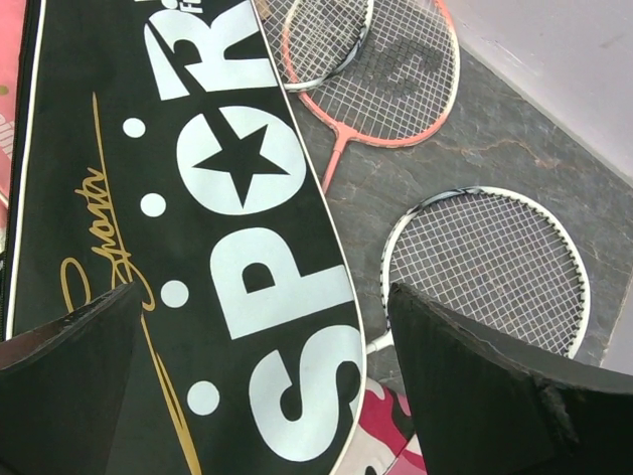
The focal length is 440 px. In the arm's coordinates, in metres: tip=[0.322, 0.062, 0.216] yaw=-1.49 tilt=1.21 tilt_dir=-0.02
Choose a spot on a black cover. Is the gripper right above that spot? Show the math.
Black cover: pixel (186, 201)
Going straight down, the gripper lands at: (206, 336)
Offset right in the picture ≈ -0.019 m
Offset up in the picture ≈ 0.098 m
Picture right, in the arm's axes = (cos(yaw), sin(yaw)) = (cos(-1.49), sin(-1.49)) = (0.081, -0.997)
Picture up, in the arm's axes = (-sin(yaw), cos(yaw)) = (0.997, 0.081)
Move = offset right × picture right + offset up × picture up = -0.019 × (0.081, -0.997) + 0.098 × (0.997, 0.081) = (0.096, 0.027) m
Goal = tip + move = (0.322, 0.062) + (0.096, 0.027) = (0.418, 0.089) m
Distance to move = √(0.096² + 0.027²) = 0.100 m
Lined up (within 0.02 m)? 0.100 ≥ 0.02, so no
